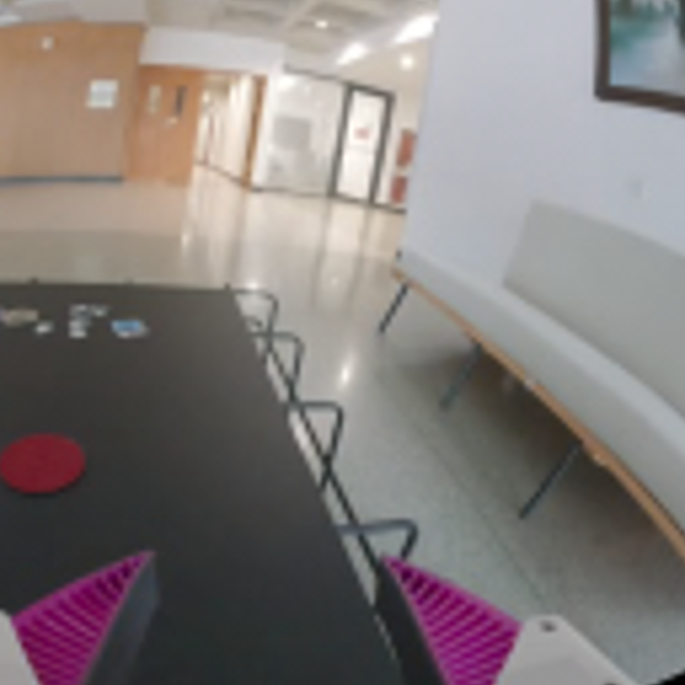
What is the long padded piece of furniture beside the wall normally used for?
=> It is normally used for people to sit on.
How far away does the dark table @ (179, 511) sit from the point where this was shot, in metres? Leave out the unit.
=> 0.37
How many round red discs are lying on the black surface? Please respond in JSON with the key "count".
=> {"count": 1}
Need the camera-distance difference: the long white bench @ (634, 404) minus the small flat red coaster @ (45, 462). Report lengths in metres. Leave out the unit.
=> 0.52
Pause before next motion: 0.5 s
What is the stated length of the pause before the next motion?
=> The pause is 0.5 s.
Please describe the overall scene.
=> The photo shows an indoor hall with a pale, shiny floor, wooden panelling and a glazed area in the background. A black surface with a few small items on it occupies the left foreground, and a light-coloured seat runs along the white wall on the right. Two magenta ribbed gripper fingers are visible at the bottom edge.
